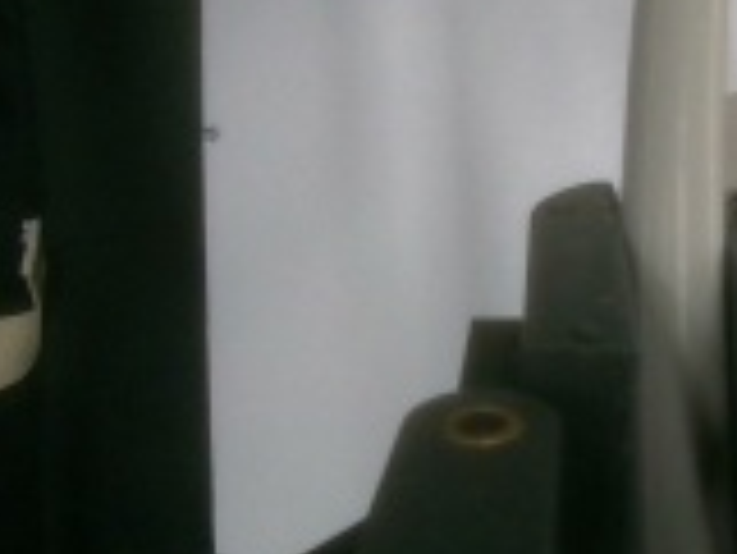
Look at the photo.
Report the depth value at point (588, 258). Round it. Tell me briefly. Roughly 3 inches from the viewpoint.
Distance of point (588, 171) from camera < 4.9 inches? no
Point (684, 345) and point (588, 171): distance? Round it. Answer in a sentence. They're about 4 inches apart.
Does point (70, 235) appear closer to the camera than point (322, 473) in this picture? no
